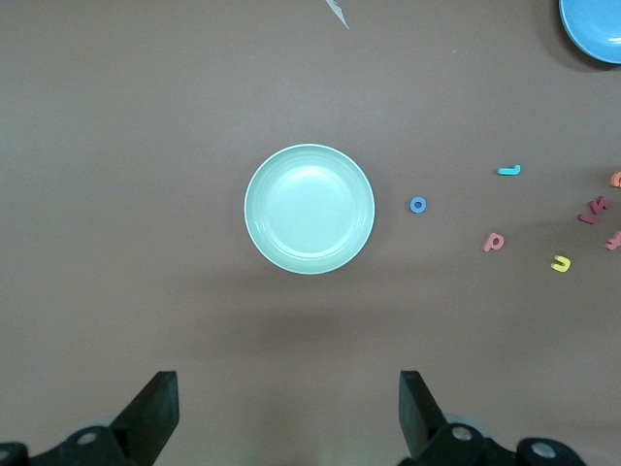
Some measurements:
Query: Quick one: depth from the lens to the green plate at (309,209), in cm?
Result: 58.5
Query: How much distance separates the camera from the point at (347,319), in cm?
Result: 61.8
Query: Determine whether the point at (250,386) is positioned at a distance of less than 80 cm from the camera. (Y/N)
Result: Y.
